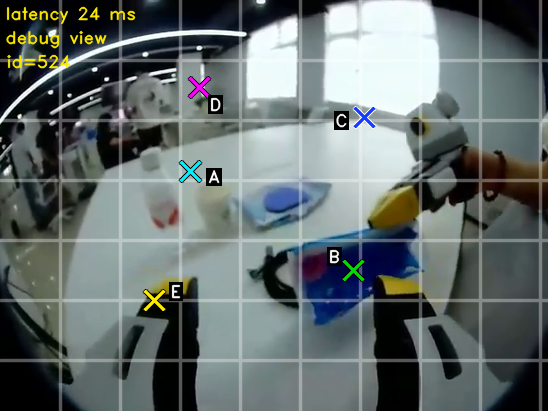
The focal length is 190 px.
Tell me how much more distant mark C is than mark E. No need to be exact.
2123 mm
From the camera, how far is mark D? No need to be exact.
4319 mm
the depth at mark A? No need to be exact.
598 mm
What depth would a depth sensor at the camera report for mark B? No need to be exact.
132 mm
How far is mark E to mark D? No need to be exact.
5771 mm
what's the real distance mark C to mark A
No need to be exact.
2447 mm
